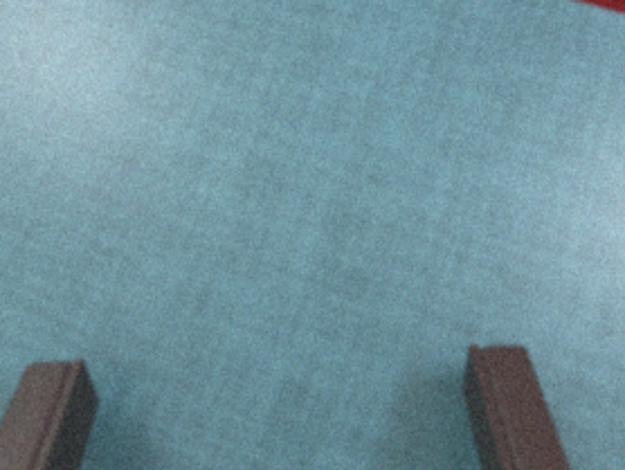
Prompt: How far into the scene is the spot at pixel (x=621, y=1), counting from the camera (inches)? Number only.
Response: 21.5

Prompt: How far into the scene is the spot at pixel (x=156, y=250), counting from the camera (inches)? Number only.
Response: 5.8

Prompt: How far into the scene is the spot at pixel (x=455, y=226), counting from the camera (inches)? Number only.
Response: 5.7

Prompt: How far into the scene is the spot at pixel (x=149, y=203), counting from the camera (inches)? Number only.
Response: 5.9

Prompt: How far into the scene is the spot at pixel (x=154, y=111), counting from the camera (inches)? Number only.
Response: 6.1

